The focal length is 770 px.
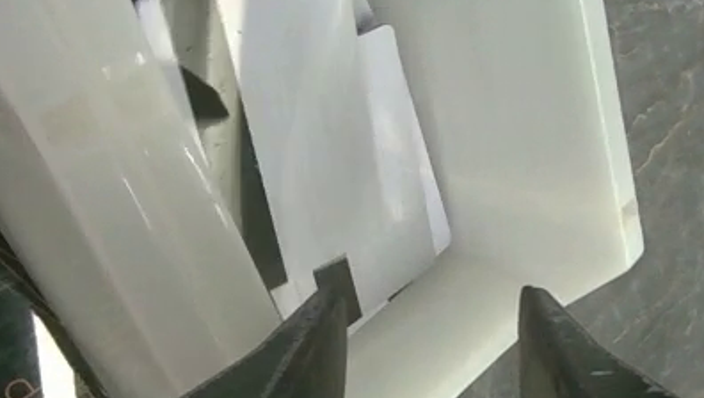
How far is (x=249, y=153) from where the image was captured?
0.204m

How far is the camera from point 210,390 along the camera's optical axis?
10.0 cm

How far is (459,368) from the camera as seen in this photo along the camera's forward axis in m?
0.228

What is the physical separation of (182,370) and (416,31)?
131 mm

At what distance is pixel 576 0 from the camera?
18.1cm

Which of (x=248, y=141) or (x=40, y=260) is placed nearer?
(x=40, y=260)

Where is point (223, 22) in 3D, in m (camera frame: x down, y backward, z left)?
(-0.043, -0.192, 0.031)

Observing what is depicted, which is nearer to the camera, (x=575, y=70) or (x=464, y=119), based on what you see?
(x=575, y=70)

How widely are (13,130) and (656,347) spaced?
357 mm

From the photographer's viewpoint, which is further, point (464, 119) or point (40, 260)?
point (464, 119)

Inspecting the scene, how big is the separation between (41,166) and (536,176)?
0.144 meters

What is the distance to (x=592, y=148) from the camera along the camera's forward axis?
0.200m

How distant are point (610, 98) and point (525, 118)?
2.6cm

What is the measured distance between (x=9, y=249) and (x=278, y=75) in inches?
2.99

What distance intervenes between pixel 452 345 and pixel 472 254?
0.040 meters

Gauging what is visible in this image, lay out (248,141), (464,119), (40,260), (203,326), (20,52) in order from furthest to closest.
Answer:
(464,119) → (248,141) → (40,260) → (203,326) → (20,52)

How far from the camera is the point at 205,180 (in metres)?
0.128

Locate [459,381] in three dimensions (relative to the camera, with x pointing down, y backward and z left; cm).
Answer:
(5.5, -22.7, -3.3)

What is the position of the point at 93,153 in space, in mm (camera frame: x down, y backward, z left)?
(-7, -116, 37)

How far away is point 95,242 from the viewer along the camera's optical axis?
0.120 meters

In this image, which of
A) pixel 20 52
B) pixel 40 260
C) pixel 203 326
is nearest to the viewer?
pixel 20 52

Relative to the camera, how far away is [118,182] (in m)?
0.119

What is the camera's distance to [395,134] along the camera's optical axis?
236 mm
